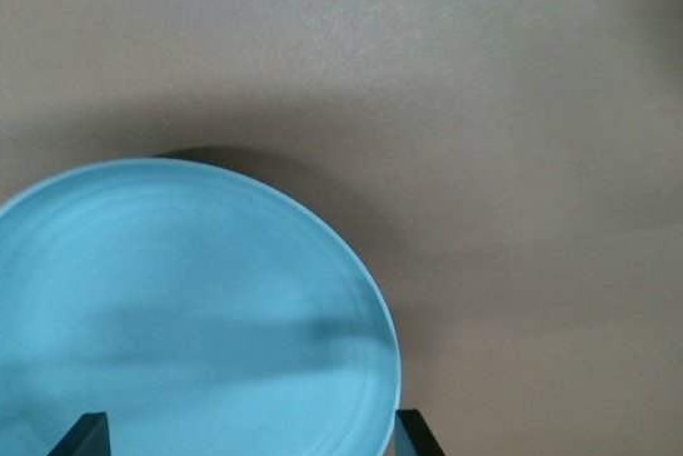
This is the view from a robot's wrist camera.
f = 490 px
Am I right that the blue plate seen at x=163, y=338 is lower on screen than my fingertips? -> no
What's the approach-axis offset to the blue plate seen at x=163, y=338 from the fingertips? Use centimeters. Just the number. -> 6.3
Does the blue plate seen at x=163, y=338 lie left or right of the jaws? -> left
